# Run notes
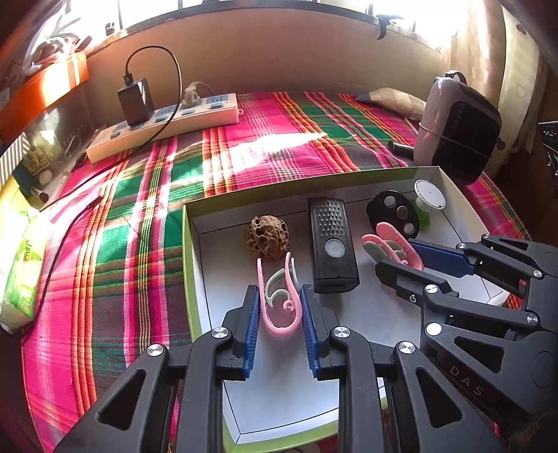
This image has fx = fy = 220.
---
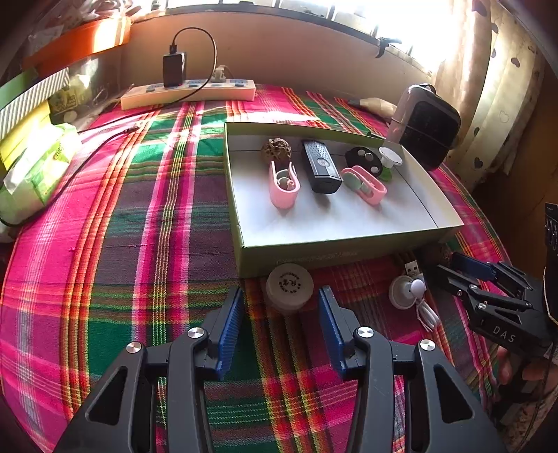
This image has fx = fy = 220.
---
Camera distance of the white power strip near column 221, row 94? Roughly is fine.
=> about 30 centimeters
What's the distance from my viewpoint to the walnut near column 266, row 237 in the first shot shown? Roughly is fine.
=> about 13 centimeters
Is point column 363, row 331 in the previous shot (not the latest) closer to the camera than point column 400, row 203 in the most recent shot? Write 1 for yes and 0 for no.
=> 1
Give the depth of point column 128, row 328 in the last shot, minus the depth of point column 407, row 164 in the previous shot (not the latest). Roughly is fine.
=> -13 centimeters
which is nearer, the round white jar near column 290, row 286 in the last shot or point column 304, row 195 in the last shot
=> the round white jar near column 290, row 286 in the last shot
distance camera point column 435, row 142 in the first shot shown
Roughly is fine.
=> about 18 centimeters
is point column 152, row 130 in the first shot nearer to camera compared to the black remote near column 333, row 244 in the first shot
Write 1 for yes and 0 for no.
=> 0
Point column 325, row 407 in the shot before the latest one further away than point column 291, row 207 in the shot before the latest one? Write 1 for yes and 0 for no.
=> 0
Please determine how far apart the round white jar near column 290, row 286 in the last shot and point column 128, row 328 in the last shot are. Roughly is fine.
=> about 10 centimeters
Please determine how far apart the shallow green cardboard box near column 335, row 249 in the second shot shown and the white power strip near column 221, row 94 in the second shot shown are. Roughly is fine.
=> about 34 centimeters
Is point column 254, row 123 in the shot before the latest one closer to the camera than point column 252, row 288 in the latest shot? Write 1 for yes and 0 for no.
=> 0
